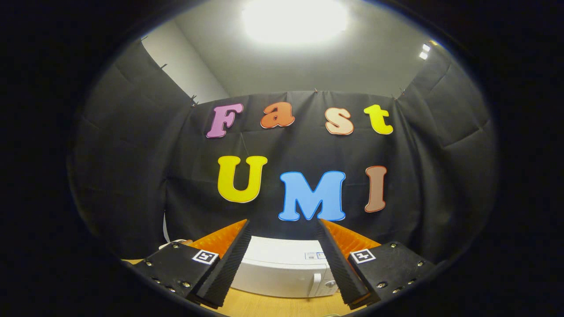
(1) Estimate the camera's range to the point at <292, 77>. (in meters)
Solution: 1.772m
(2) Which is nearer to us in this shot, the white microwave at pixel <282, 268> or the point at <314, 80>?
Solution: the white microwave at pixel <282, 268>
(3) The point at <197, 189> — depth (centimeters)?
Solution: 75.4cm
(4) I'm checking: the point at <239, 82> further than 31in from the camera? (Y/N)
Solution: Y
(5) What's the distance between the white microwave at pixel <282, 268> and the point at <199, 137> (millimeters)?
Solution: 1009mm
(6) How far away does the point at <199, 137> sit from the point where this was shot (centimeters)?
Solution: 88.4cm
